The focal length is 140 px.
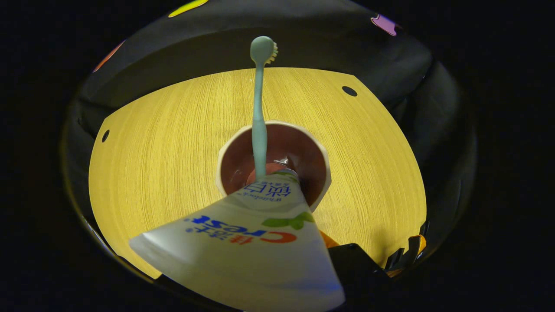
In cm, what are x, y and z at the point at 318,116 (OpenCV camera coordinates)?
(9.2, -10.5, 27.7)

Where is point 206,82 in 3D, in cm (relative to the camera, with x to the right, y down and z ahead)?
(-19.9, -24.6, 30.0)

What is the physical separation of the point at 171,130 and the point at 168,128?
0.014 metres

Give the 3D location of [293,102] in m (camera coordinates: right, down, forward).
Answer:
(0.038, -0.145, 0.286)

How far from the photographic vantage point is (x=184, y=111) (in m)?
0.262

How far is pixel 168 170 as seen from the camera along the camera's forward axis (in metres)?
0.212

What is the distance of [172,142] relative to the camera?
0.764 ft

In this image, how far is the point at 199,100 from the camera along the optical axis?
10.80 inches

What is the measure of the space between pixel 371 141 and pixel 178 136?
43.3 cm

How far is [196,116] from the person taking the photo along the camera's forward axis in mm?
257

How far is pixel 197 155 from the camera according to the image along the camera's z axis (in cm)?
22.6

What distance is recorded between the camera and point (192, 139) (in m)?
0.237

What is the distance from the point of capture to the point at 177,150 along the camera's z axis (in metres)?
0.228

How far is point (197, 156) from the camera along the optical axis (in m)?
0.225
